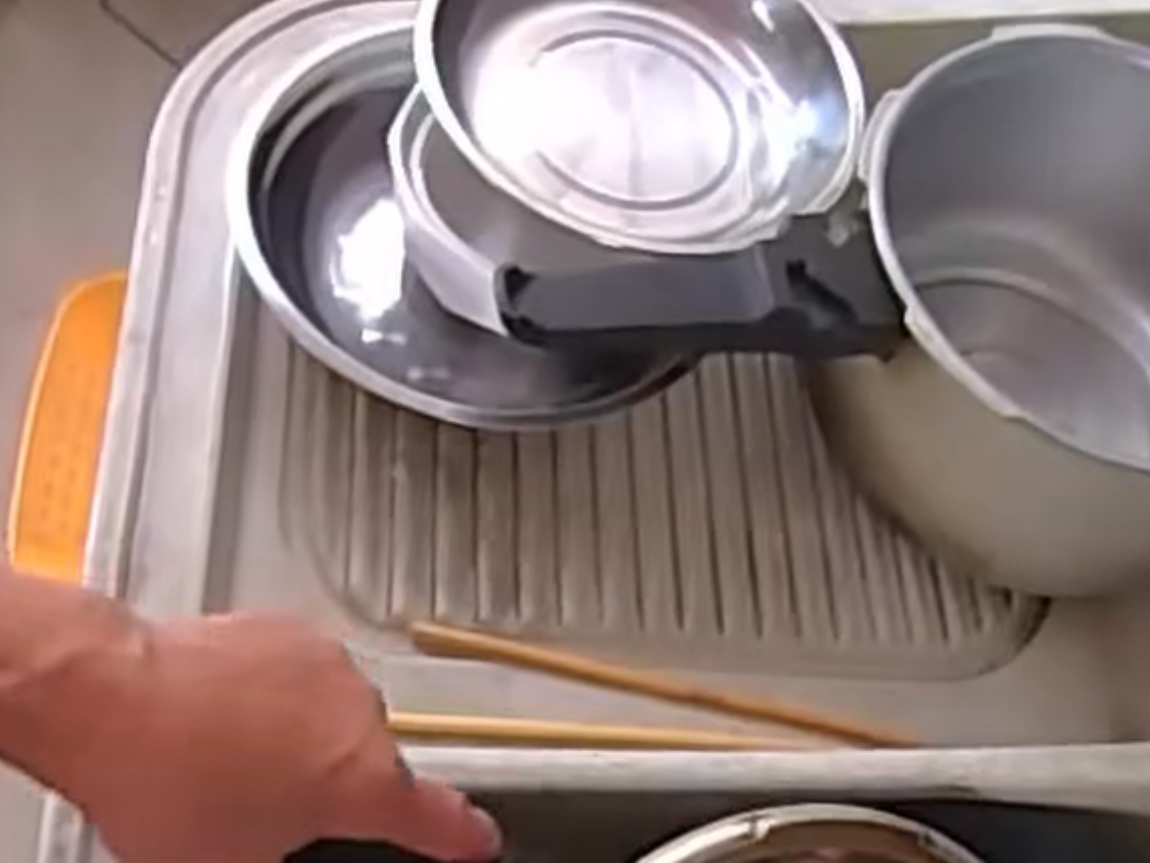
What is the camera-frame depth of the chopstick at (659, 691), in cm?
60.3
